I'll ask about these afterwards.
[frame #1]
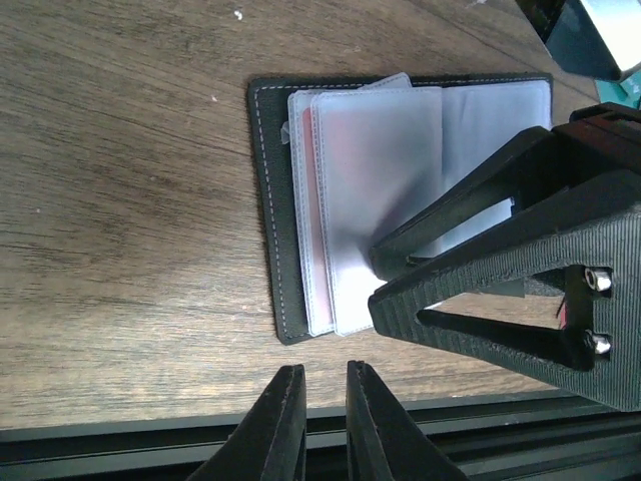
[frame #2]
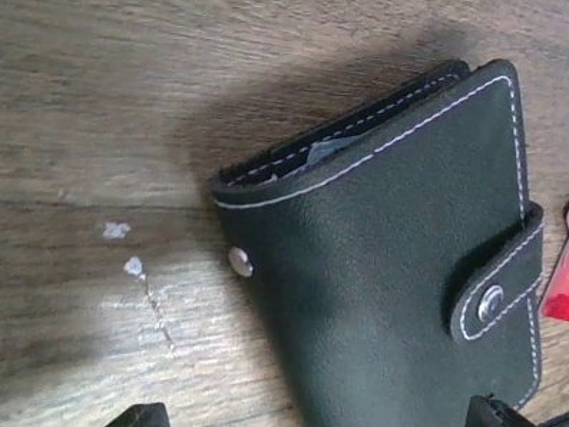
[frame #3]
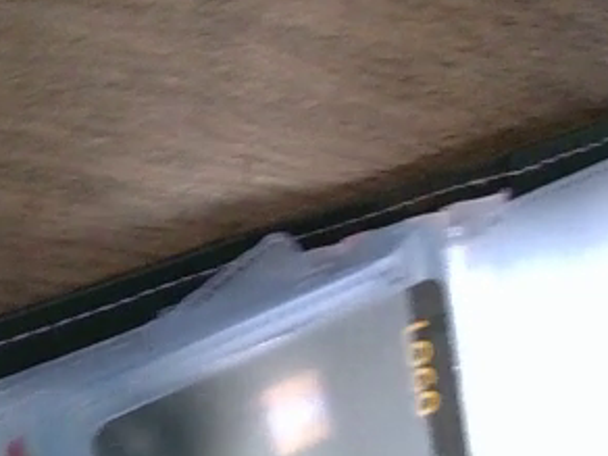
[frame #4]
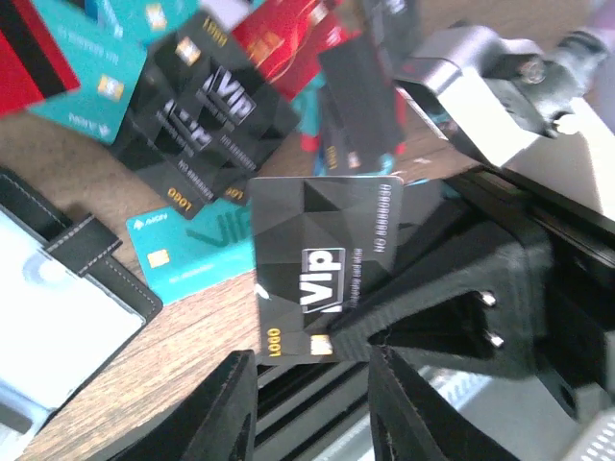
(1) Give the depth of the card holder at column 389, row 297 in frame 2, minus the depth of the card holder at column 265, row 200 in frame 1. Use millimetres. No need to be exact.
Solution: -30 mm
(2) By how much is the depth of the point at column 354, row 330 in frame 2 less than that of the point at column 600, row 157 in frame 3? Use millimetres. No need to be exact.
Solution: 20 mm
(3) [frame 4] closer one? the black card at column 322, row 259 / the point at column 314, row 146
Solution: The black card at column 322, row 259
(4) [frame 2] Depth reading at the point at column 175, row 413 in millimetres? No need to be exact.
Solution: 124 mm
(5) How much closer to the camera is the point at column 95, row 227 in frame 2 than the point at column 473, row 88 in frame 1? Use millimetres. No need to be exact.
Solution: 65 mm
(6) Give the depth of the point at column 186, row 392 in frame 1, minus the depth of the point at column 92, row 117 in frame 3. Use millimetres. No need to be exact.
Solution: 48 mm
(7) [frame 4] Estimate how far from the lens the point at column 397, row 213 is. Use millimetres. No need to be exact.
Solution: 143 mm
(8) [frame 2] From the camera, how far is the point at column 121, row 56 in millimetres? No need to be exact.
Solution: 98 mm
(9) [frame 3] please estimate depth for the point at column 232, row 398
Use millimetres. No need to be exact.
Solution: 103 mm
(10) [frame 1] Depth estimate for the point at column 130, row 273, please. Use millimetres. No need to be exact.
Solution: 137 mm
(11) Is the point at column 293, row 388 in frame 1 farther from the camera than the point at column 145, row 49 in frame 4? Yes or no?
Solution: No
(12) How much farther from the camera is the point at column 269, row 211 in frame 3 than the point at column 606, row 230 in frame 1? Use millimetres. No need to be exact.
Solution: 34 mm
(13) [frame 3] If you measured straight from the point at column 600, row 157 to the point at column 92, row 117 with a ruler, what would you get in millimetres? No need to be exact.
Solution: 81 mm
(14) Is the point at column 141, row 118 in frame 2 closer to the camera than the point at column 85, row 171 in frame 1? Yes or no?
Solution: Yes
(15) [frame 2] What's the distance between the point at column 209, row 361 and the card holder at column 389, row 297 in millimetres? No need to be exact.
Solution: 42 mm
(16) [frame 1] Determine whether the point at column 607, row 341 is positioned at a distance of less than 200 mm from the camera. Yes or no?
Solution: Yes
